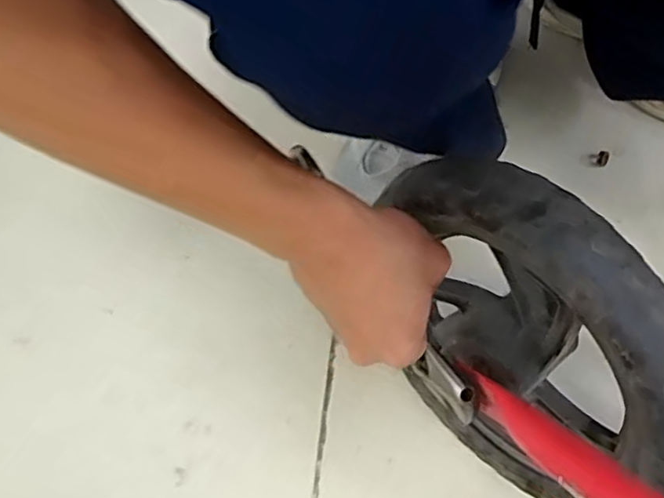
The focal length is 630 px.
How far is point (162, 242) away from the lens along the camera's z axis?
676 mm

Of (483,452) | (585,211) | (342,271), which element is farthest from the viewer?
(483,452)

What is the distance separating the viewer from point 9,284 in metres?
0.706

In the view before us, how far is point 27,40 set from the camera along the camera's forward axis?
0.769 ft

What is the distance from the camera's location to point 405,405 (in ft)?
1.757

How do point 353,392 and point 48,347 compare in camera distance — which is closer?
point 353,392

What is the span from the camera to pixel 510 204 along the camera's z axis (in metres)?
0.309

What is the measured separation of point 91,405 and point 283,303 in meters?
0.172

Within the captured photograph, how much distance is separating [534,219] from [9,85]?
21.7 cm

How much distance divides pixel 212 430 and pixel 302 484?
9.0cm

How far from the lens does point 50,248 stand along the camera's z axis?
0.717m

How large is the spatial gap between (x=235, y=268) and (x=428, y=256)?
12.05 inches

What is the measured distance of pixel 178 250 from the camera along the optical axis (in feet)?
2.185

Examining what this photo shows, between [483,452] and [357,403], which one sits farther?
[357,403]

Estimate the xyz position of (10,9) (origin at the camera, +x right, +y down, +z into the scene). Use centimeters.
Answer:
(-9.7, -7.8, 22.7)

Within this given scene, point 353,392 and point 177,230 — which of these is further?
point 177,230

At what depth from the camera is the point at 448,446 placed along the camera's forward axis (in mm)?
516

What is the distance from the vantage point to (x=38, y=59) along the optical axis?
240 mm

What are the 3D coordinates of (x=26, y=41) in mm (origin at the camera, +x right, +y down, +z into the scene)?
(-95, -70, 234)

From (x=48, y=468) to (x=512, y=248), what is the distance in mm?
442

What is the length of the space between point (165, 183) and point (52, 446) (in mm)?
393

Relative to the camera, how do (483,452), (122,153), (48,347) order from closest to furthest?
(122,153) → (483,452) → (48,347)

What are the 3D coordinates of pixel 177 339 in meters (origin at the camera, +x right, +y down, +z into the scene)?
(-0.124, 0.077, 0.617)
